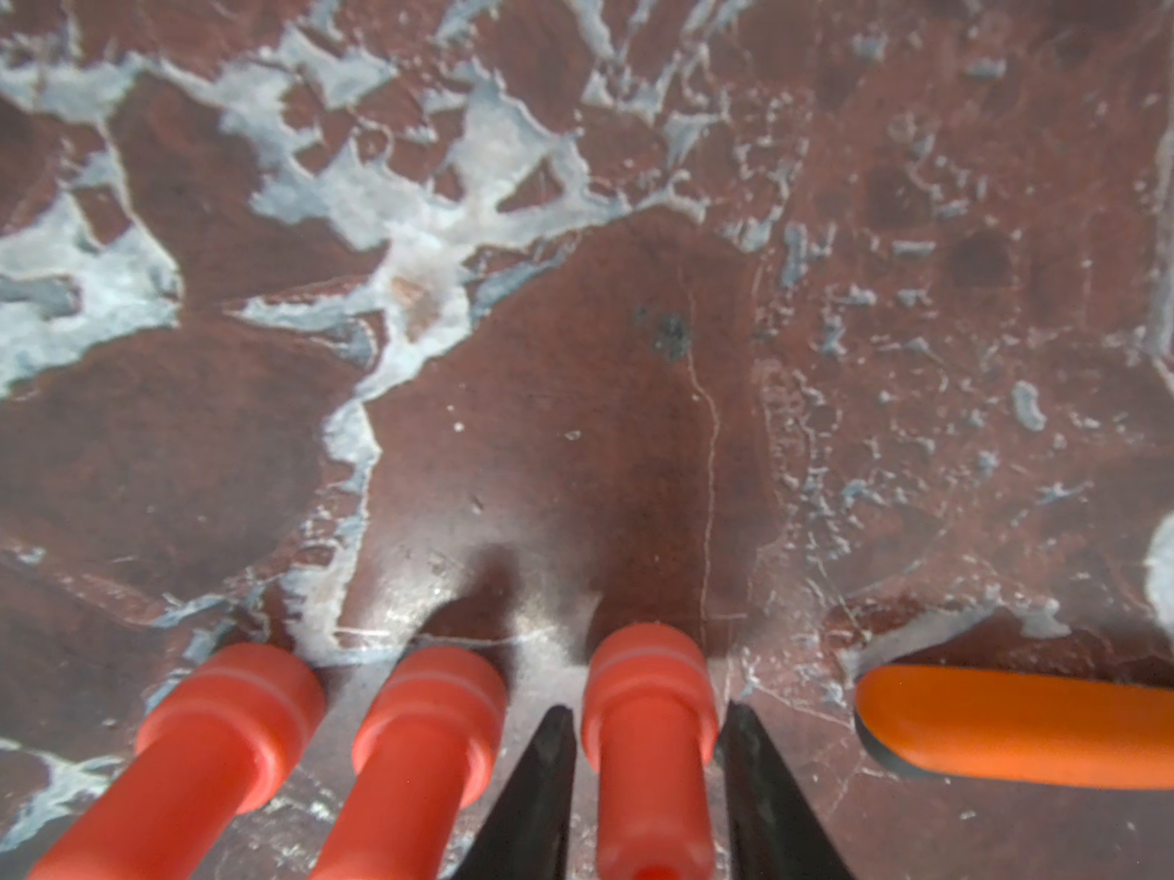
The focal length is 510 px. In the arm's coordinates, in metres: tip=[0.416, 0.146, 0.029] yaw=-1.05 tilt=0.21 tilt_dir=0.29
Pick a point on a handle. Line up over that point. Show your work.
Handle: at (1011, 726)
Going straight down, the gripper lands at: (649, 730)
Offset right in the image ≈ 0.069 m
Offset up in the image ≈ 0.001 m
Image right, in the arm's axes = (cos(yaw), sin(yaw)) = (cos(-1.05), sin(-1.05)) = (0.498, -0.867)
Image up, in the arm's axes = (-sin(yaw), cos(yaw)) = (0.867, 0.498)
Move = offset right × image right + offset up × image up = 0.069 × (0.498, -0.867) + 0.001 × (0.867, 0.498) = (0.035, -0.059) m
Goal = tip + move = (0.416, 0.146) + (0.035, -0.059) = (0.451, 0.087) m
Length of the move = √(0.035² + (-0.059)²) = 0.069 m
Lined up before moving (within 0.02 m)? 0.069 ≥ 0.02, so no
